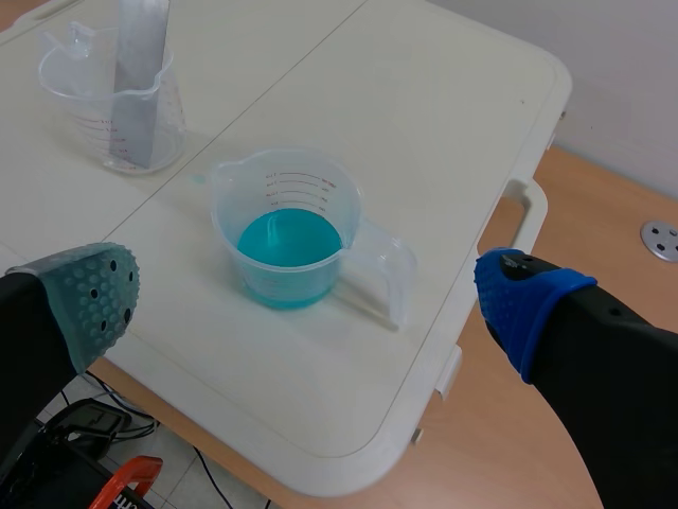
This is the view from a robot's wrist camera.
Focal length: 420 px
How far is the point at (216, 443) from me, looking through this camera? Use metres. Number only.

0.274

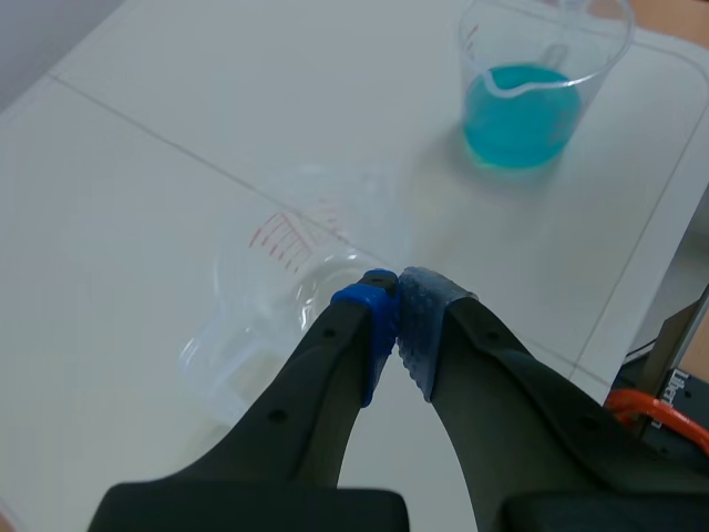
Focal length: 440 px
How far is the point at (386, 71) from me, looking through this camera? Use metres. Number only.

0.362

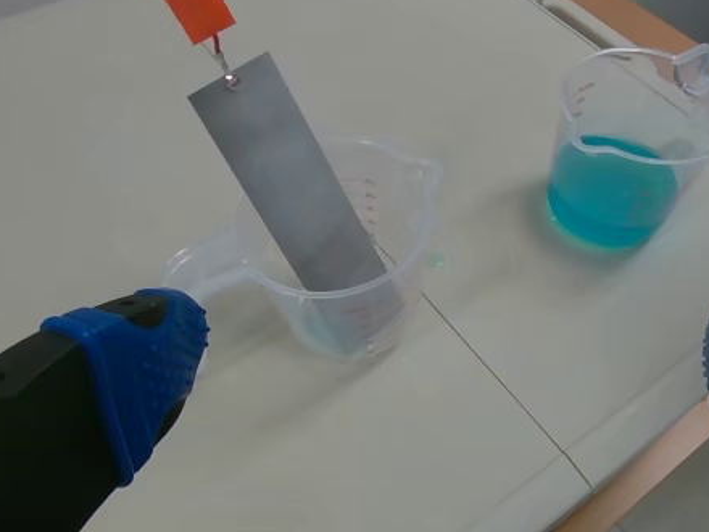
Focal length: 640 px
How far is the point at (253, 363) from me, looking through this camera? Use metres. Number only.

0.342

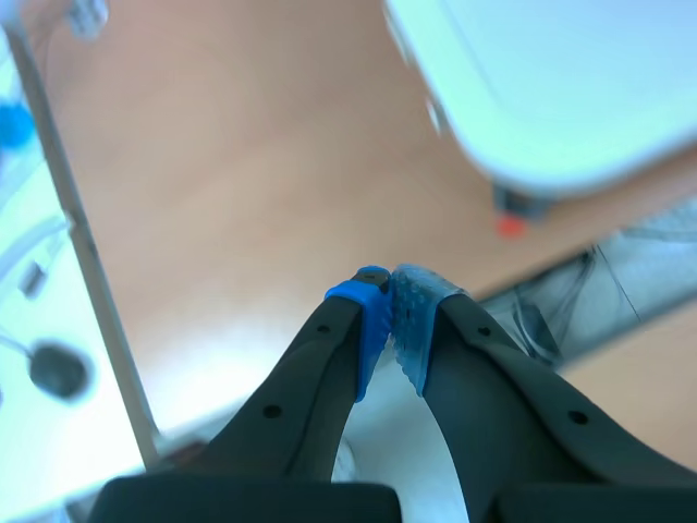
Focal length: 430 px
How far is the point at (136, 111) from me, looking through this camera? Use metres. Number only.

0.572

